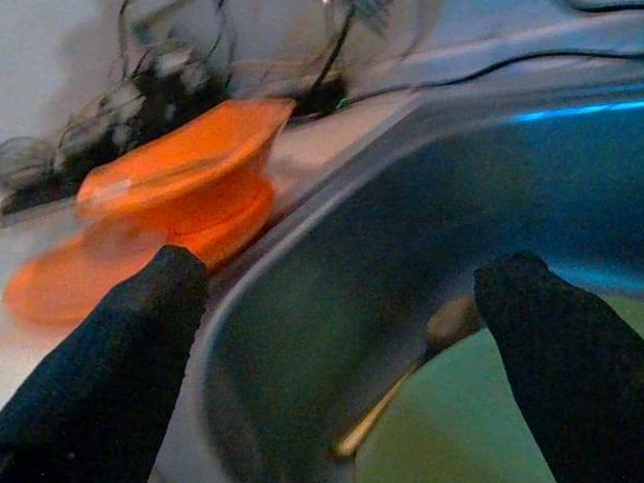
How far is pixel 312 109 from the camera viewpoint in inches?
22.37

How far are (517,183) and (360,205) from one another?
0.149 m

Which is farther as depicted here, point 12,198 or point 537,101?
point 12,198

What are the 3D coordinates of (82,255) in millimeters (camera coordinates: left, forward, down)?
(216, 377, 13)

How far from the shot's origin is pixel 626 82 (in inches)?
12.76

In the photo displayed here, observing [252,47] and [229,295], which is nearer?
[229,295]

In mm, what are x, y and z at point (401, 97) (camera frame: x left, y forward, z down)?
(-93, 492, -168)

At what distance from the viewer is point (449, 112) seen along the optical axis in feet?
1.336

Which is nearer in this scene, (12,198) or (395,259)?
(395,259)

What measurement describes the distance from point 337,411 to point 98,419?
30.1cm

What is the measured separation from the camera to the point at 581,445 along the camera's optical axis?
67mm

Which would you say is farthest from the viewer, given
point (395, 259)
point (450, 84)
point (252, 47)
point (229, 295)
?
point (252, 47)

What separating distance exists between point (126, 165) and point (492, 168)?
1.122ft

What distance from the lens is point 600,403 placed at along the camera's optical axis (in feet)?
0.210

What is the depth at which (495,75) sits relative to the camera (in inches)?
17.16

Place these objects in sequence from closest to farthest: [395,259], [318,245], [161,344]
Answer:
[161,344] < [318,245] < [395,259]

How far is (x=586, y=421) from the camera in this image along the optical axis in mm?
66

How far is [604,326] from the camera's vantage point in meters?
0.069

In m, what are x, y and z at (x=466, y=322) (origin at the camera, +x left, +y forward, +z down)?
(-0.131, 0.383, 0.074)

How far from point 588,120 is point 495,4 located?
6.57 inches

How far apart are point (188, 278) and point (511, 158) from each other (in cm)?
35.2

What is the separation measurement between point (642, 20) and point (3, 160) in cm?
94.9

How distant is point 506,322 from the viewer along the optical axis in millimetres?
88
